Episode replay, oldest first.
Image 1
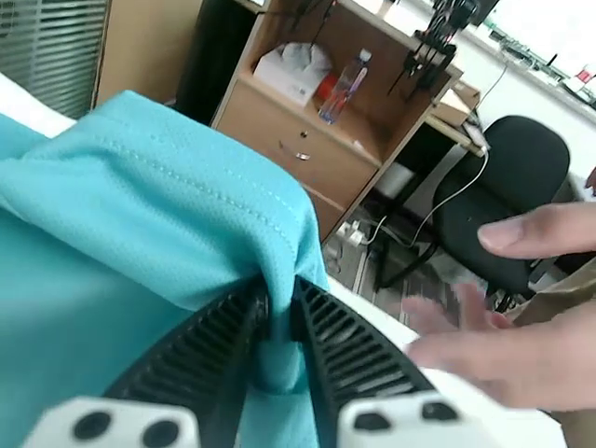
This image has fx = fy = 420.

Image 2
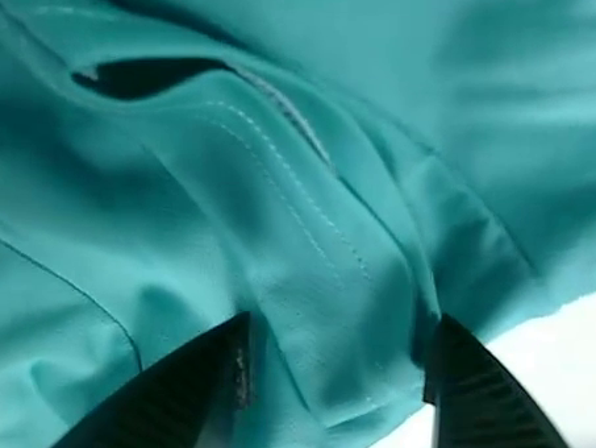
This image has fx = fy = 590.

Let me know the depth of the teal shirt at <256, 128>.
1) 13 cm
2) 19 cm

1) 13 cm

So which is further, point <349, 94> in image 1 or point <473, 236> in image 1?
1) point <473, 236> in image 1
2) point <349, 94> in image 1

1) point <473, 236> in image 1

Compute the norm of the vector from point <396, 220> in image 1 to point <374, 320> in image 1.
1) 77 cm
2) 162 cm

2) 162 cm

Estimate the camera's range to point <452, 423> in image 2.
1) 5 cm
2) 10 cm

2) 10 cm

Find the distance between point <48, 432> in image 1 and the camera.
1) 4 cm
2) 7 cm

2) 7 cm

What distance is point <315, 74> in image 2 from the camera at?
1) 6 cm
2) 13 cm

2) 13 cm

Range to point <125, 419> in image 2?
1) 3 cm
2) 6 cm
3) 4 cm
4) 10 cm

4) 10 cm

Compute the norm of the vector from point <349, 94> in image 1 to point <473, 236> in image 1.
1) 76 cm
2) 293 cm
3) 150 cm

1) 76 cm

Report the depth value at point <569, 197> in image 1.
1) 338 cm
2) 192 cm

2) 192 cm

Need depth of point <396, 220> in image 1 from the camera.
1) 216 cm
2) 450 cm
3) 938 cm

1) 216 cm

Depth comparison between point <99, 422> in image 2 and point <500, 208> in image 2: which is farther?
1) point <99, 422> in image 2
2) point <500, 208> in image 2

2) point <500, 208> in image 2

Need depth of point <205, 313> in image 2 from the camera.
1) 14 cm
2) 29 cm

1) 14 cm

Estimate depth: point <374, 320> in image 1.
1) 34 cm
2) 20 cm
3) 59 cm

3) 59 cm

